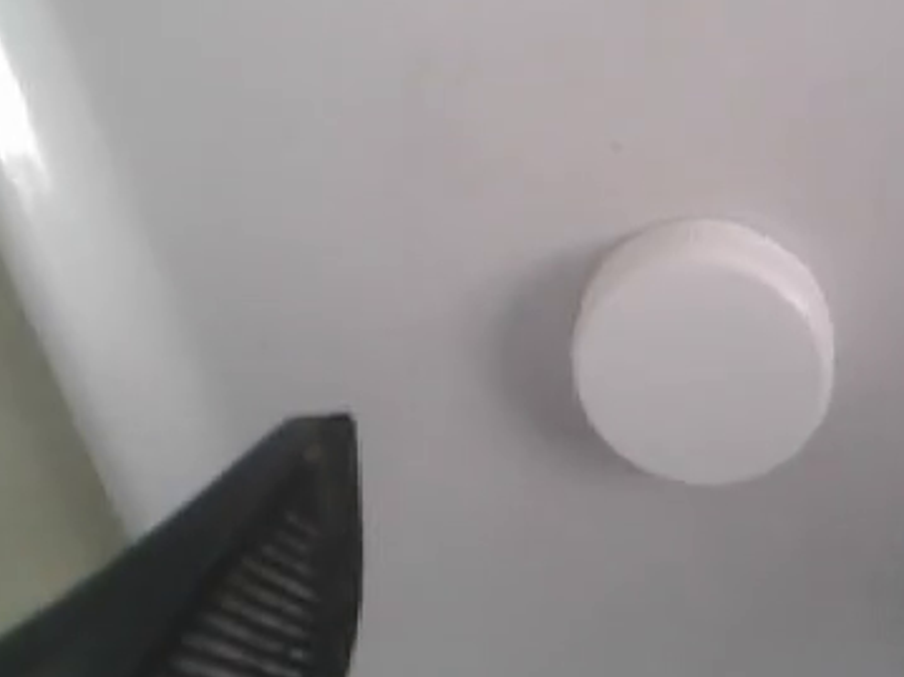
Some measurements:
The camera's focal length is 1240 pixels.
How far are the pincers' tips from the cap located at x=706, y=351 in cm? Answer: about 6.3 cm
